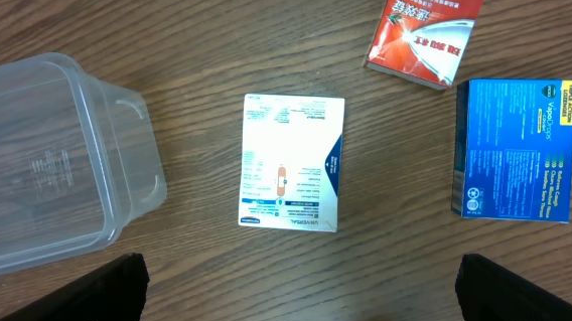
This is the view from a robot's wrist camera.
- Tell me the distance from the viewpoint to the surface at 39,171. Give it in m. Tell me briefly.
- I'd say 0.329 m.
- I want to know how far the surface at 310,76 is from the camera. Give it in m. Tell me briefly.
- That's 0.292 m.
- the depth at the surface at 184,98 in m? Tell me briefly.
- Looks like 0.307 m.
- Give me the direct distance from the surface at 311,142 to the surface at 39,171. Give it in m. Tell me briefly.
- Approximately 0.274 m.
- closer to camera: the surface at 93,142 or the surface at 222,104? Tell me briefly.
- The surface at 93,142 is closest.
